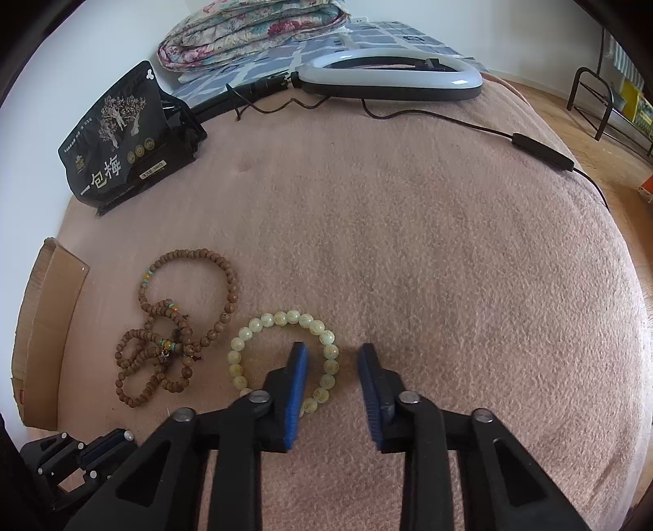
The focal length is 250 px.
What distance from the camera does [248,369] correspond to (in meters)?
0.128

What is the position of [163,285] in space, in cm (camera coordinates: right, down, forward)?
(-13.1, 0.1, 16.8)

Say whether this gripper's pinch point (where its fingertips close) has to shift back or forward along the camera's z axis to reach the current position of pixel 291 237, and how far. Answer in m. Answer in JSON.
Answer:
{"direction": "forward", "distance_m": 0.030}

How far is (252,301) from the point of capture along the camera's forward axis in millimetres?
145

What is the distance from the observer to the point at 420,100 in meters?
0.194

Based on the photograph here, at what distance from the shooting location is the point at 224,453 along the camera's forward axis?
0.051 meters

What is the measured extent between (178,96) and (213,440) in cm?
97.4

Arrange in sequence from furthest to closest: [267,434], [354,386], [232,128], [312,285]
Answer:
[232,128], [312,285], [354,386], [267,434]

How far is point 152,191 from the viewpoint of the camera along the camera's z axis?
0.797ft

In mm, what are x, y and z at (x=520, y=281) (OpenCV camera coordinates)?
(111, -1, 115)

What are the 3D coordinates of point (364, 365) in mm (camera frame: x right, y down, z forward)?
(15, 35, 101)

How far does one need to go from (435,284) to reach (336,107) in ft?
0.745

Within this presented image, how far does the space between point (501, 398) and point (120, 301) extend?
0.295 meters

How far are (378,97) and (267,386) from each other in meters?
0.264

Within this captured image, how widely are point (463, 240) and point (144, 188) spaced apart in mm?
363

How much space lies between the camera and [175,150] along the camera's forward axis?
0.731ft

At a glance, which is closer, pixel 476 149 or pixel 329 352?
pixel 329 352

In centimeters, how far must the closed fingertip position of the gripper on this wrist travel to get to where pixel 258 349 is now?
4.0

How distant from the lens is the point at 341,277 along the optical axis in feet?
0.458

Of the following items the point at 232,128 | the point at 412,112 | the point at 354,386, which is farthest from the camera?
the point at 232,128

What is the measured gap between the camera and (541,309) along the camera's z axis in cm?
10.6

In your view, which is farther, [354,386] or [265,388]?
[354,386]

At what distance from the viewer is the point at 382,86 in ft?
0.613

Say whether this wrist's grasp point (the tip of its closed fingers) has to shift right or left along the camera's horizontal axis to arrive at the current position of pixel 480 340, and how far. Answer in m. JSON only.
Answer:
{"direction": "right", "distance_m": 0.077}

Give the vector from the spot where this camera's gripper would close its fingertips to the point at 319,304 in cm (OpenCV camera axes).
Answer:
(-0.6, -2.5, 0.6)

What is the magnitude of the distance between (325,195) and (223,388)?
14.2 cm

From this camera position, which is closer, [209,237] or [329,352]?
[329,352]
